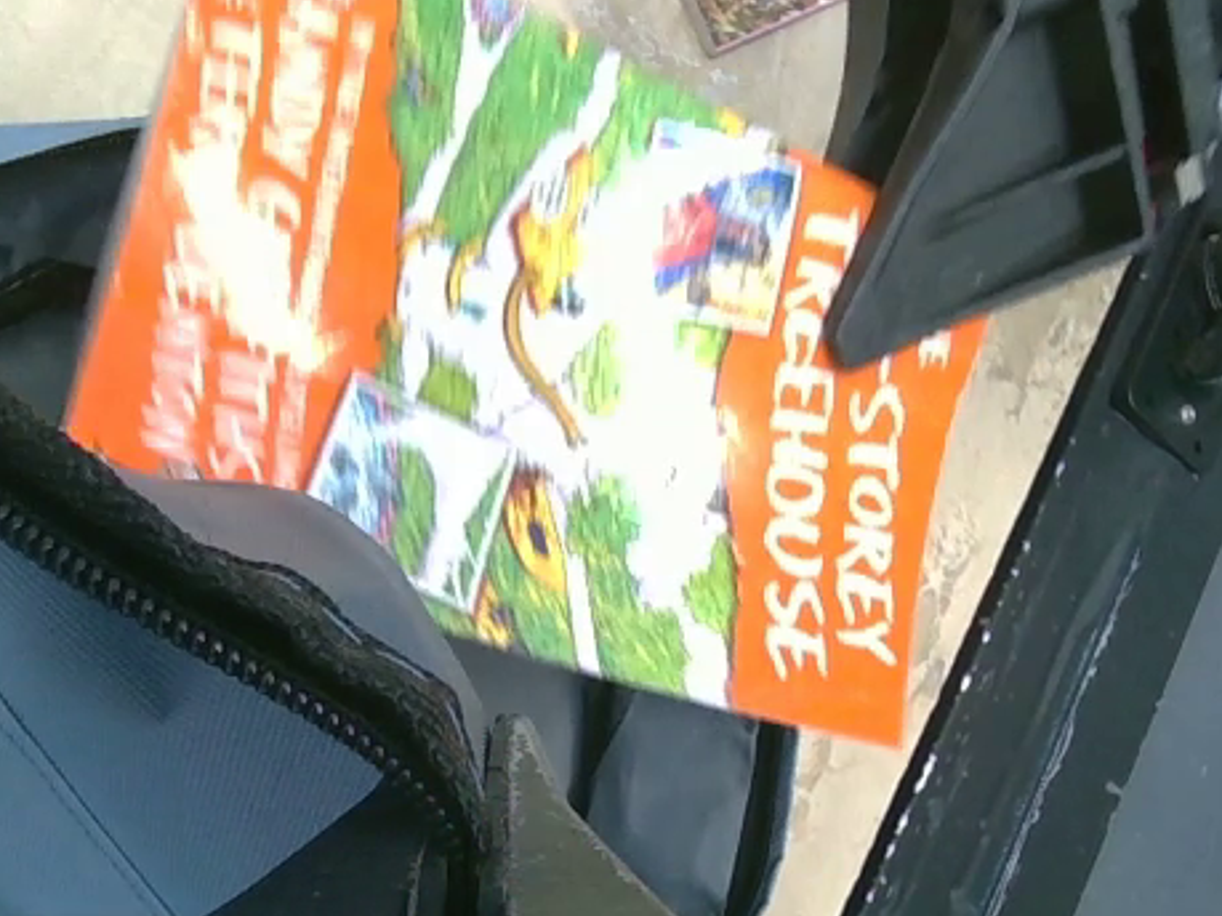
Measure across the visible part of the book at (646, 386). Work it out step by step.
Physical size: about 18.9 cm
Endpoints: (138, 162), (930, 511)
Size in the image = sqrt((930 - 138)^2 + (511 - 162)^2) = 865 px
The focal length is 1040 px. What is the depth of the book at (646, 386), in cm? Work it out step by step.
Depth = focal length * physical size / size in the image = 1040 * 18.9 / 865 = 22.7 cm
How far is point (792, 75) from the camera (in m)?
0.425
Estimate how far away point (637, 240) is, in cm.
22.4
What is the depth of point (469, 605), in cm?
22.1
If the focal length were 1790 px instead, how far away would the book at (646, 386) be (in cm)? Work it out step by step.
Depth = focal length * physical size / size in the image = 1790 * 18.9 / 865 = 39.1 cm
